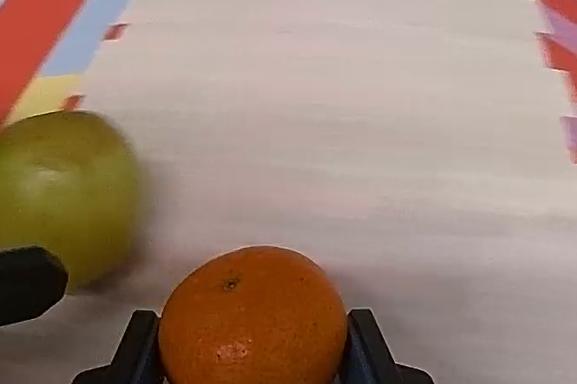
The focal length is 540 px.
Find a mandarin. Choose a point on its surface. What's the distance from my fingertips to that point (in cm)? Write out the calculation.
Where the fingertips would meet: pixel (255, 329), depth: about 12.9 cm
Mandarin: pixel (254, 328), depth: about 9.6 cm
Forward = object depth - fingertip depth = 9.6 - 12.9 = -3.3 cm
Right of the fingertips: about 0.0 cm
Down from the fingertips: about -0.9 cm
Straight-line distance = sqrt(forward^2 + right^2 + down^2) = sqrt((-3.3)^2 + 0.0^2 + (-0.9)^2) = 3.4 cm
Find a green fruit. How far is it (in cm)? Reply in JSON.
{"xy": [57, 180], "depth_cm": 12.1}
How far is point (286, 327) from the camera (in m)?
0.10
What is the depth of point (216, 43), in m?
0.22
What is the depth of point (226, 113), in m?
0.19
